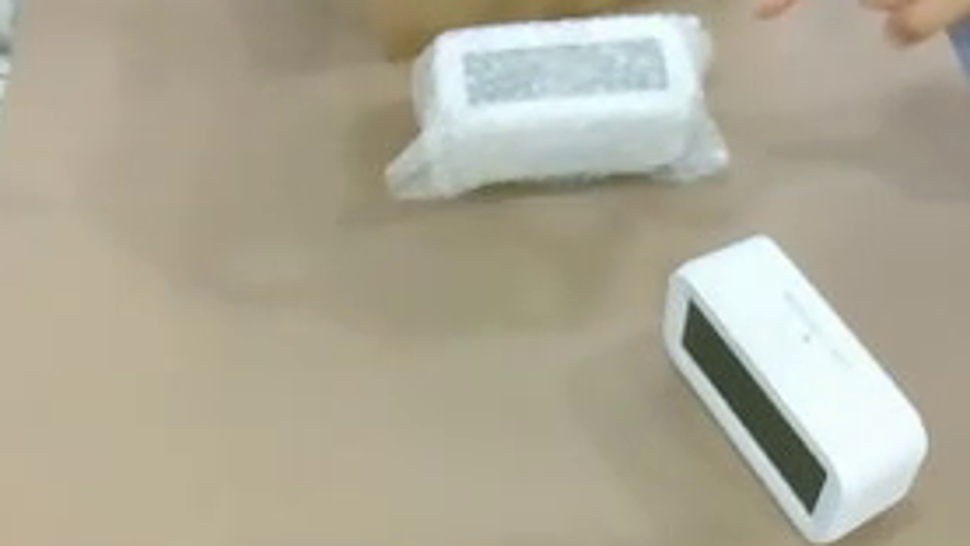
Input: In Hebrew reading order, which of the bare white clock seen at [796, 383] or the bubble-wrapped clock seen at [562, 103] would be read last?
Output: the bubble-wrapped clock
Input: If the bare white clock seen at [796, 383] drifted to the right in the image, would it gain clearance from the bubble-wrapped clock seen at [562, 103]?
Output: yes
